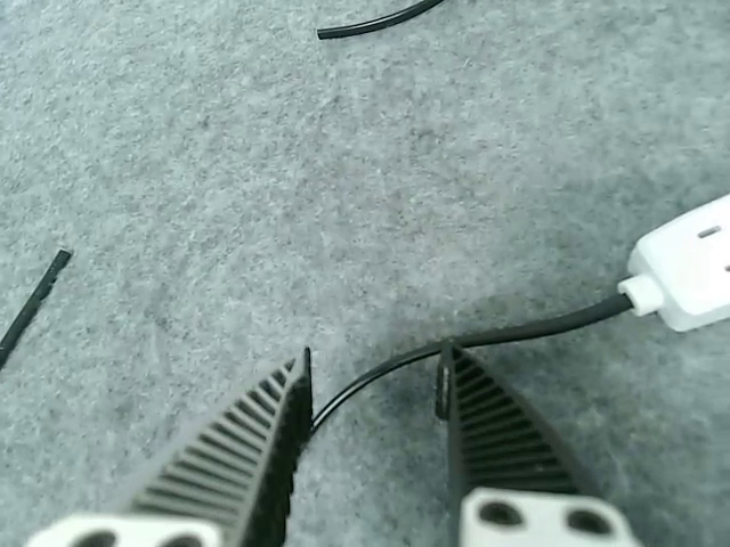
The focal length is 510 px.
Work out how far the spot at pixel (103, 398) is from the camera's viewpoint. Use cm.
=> About 20 cm
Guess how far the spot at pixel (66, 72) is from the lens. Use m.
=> About 0.29 m
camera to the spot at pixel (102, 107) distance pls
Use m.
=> About 0.27 m
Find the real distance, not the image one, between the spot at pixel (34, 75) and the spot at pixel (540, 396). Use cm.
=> About 32 cm
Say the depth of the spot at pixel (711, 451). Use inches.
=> About 6 in
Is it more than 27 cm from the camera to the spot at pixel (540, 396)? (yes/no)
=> No
